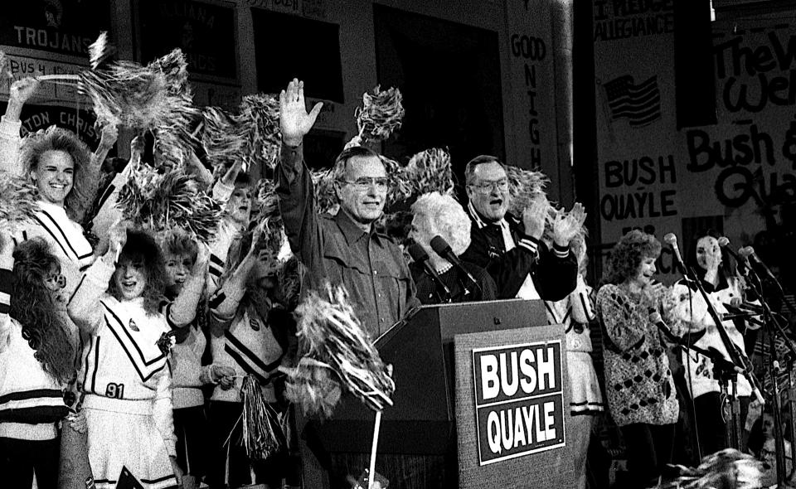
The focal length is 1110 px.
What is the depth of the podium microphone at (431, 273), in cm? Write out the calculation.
Edges: (409, 241), (448, 303)
Physical span across the view ≈ 20.1 cm
Span in the image = √((448 − 409)² + (303 − 241)²) = 73 px
Distance from the camera = focal length × physical span ÷ span in the image = 1110 × 20.1 ÷ 73 = 305.6 cm
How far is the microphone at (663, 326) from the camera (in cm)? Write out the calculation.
Edges: (648, 308), (679, 344)
Physical span across the view ≈ 26.1 cm
Span in the image = √((679 − 648)² + (344 − 308)²) = 48 px
Distance from the camera = focal length × physical span ÷ span in the image = 1110 × 26.1 ÷ 48 = 603.6 cm
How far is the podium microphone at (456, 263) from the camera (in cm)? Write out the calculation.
Edges: (434, 236), (477, 288)
Physical span across the view ≈ 19.3 cm
Span in the image = √((477 − 434)² + (288 − 236)²) = 67 px
Distance from the camera = focal length × physical span ÷ span in the image = 1110 × 19.3 ÷ 67 = 319.7 cm
